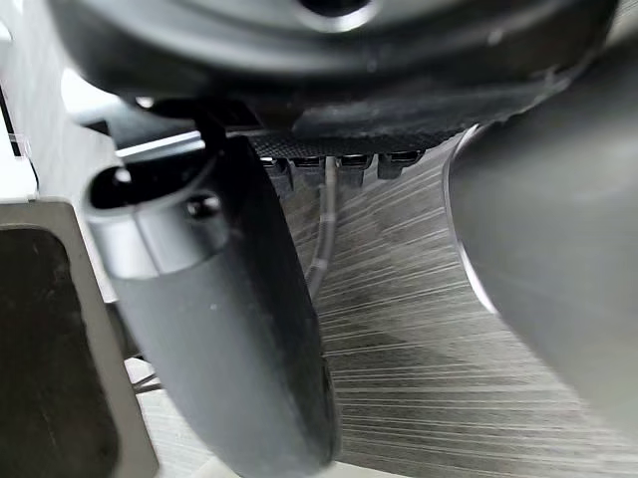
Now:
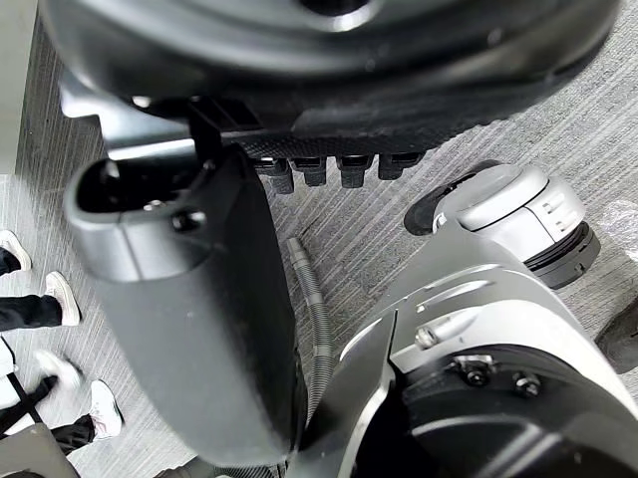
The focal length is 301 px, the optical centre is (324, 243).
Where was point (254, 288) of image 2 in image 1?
on the gripper
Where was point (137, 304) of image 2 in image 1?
on the gripper
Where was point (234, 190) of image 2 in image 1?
on the gripper
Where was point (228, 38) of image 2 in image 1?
on the gripper
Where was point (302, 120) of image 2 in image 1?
on the gripper
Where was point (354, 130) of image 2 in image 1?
on the gripper
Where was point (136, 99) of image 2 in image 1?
on the gripper
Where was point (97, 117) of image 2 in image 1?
on the gripper
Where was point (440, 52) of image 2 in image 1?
on the gripper
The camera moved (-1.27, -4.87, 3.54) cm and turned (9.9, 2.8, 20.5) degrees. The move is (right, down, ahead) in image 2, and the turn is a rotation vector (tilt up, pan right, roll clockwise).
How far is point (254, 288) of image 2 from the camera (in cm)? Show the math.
In image 1: it moves with the camera, so can't triangulate
Depth by eye ≈ 6.3 cm
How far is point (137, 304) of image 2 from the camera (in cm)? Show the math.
In image 1: it moves with the camera, so can't triangulate
Depth by eye ≈ 5.1 cm
